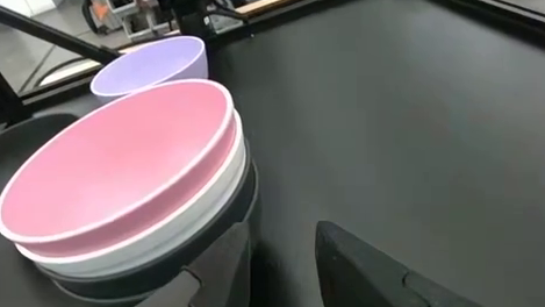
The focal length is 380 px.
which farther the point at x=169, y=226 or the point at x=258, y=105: the point at x=258, y=105
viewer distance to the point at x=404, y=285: 68 millimeters
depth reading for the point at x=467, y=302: 62 millimeters
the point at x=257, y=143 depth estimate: 404 millimeters
